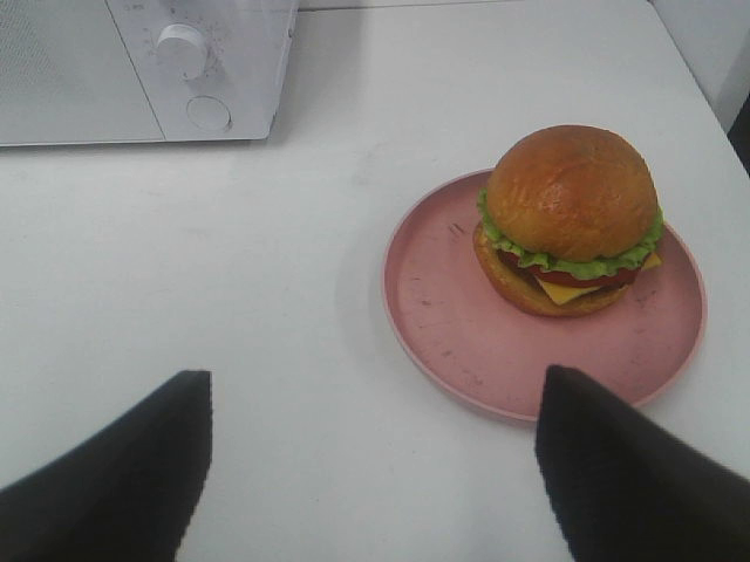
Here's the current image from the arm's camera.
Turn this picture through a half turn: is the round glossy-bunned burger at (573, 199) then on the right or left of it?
left
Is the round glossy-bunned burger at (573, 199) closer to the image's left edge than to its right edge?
no
